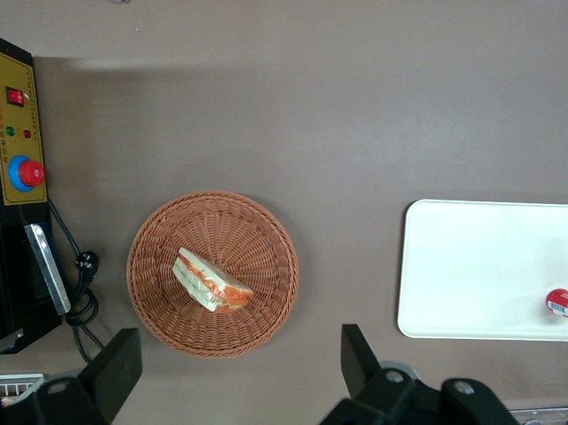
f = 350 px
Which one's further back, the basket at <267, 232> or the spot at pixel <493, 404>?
basket at <267, 232>

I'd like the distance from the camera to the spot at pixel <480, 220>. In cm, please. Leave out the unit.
63.6

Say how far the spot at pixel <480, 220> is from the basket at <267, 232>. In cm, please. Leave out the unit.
39.7

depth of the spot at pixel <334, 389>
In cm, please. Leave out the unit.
67.1

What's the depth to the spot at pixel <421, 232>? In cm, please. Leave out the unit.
63.8

